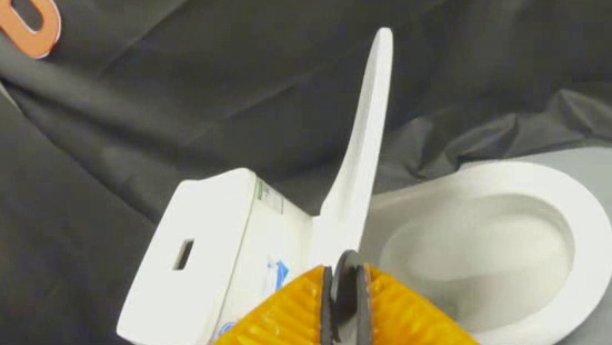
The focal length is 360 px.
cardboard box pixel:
no cardboard box in view
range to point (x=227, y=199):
60 cm
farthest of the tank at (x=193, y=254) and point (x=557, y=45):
point (x=557, y=45)
